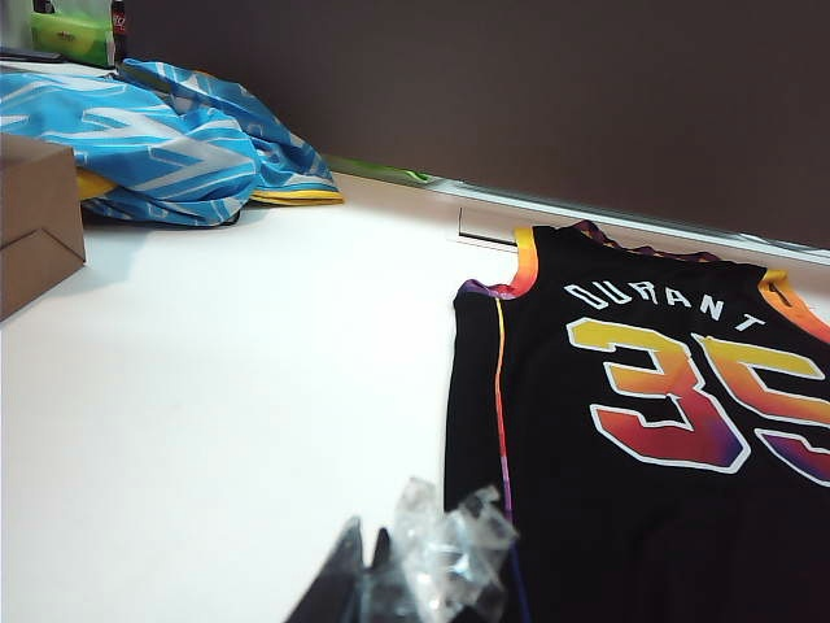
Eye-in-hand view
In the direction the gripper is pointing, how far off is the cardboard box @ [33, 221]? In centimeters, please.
The approach-axis offset between the TCP and the cardboard box @ [33, 221] is 30.9 cm.
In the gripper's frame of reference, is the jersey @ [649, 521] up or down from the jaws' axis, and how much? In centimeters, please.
The gripper's vertical error to the jersey @ [649, 521], expressed in its own frame, is 17.0 cm down.
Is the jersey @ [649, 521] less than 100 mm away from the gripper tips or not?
no
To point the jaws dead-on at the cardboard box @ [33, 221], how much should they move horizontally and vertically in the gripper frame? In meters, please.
The in-plane displacement from the gripper axis to the cardboard box @ [33, 221] amounts to 0.257 m to the left and 0.059 m down.
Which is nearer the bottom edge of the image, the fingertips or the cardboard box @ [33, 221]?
The fingertips are nearer the bottom of the image than the cardboard box @ [33, 221].
